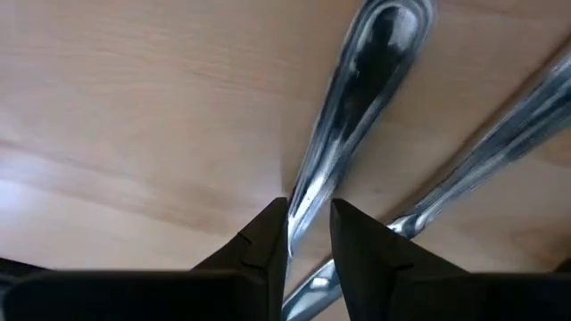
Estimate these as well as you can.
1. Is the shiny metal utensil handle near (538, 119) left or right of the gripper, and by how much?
right by 64mm
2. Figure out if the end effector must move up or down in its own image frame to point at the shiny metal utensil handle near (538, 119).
up
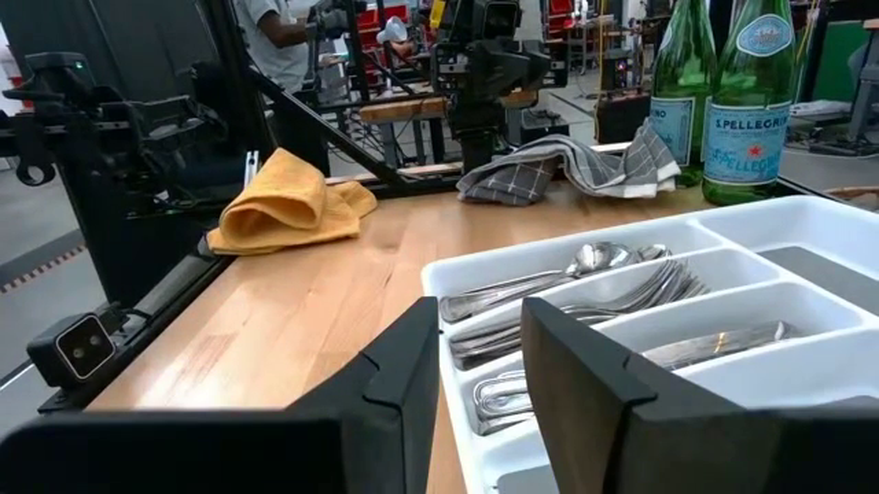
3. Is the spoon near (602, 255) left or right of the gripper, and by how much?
right by 136mm
